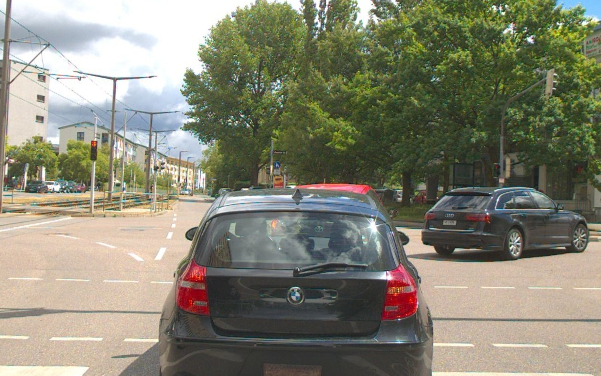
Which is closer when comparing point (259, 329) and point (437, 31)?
point (259, 329)

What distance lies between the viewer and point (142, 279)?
1171 centimetres

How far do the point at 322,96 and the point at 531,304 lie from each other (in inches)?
1686

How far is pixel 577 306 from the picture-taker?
32.6 ft

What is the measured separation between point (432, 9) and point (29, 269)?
29.1m

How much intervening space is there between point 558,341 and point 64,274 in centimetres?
746

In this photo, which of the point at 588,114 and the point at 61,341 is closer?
the point at 61,341

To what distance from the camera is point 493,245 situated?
1602cm

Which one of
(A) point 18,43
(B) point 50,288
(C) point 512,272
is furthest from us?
(A) point 18,43

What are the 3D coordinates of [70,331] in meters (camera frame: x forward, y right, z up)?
(7.60, -2.26, -1.35)

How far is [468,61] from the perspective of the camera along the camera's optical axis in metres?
36.3

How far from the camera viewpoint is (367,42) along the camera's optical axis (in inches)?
1954

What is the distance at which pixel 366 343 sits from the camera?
14.2 ft

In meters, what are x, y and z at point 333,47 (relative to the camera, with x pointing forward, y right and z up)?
(50.26, 2.07, 8.59)

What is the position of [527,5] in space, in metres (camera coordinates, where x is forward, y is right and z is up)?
(37.32, 10.67, 8.20)

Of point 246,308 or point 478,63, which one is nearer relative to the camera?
point 246,308

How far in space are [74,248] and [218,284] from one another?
1315cm

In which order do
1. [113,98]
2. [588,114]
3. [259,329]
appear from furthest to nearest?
[113,98] → [588,114] → [259,329]

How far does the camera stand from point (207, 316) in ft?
14.5

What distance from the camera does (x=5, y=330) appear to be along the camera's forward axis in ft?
24.5

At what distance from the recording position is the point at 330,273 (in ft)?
14.2

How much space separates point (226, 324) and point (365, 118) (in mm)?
42535

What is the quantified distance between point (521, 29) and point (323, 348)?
35742 millimetres
